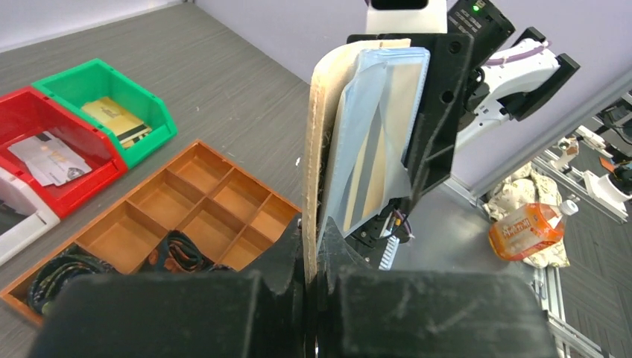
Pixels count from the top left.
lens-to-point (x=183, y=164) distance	59 cm.
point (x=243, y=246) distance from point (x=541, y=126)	74 cm.
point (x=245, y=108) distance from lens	76 cm.
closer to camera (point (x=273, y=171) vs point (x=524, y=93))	Point (x=524, y=93).
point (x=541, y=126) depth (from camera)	77 cm.
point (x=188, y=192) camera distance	55 cm.
